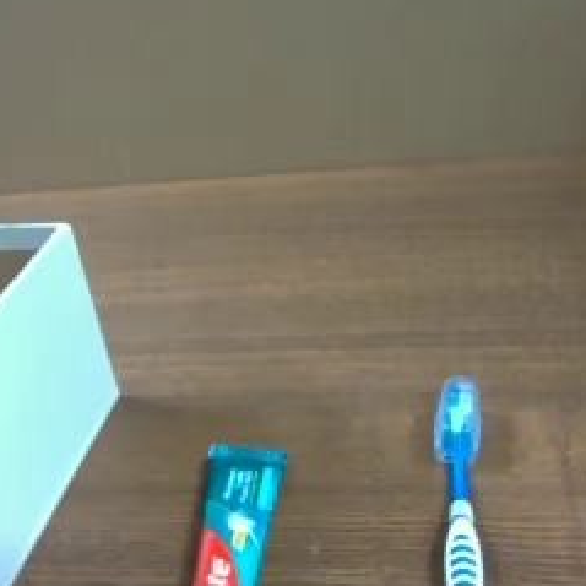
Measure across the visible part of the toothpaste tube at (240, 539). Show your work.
Actual span ≈ 2.5 cm
Edges: (201, 534), (266, 543)
Apparent span = √((266 − 201)² + (543 − 534)²) = 66 px
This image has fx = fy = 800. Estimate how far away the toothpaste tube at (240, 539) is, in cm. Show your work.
Distance from the camera = focal length × actual span ÷ apparent span = 800 × 2.5 ÷ 66 = 30.3 cm
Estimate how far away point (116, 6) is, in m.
0.584
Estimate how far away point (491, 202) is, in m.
0.550
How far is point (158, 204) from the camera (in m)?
0.609
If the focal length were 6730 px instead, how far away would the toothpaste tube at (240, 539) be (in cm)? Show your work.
Distance from the camera = focal length × actual span ÷ apparent span = 6730 × 2.5 ÷ 66 = 254.9 cm
